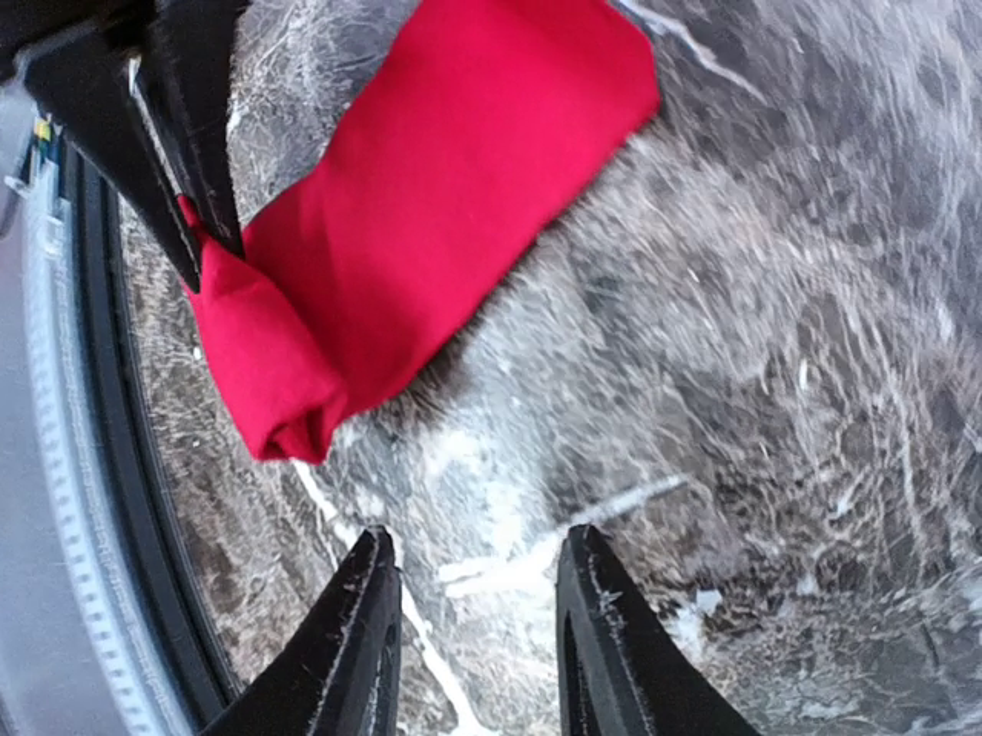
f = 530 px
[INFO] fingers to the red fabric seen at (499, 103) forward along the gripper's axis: 0.098m
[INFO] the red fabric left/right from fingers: 0.004m right
